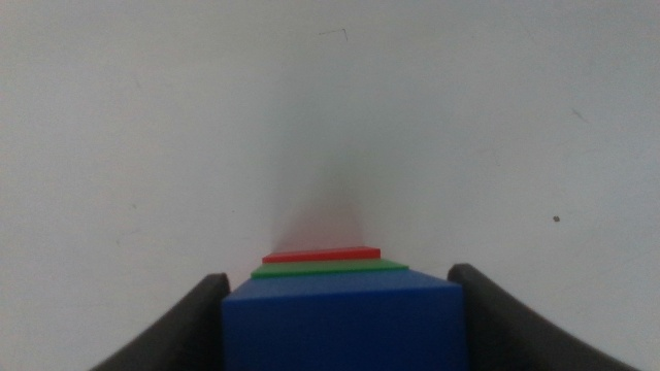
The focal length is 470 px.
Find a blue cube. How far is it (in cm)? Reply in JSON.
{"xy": [363, 321], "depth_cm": 10.4}
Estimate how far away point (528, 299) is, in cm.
24.8
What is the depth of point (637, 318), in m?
0.248
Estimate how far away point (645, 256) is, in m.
0.252
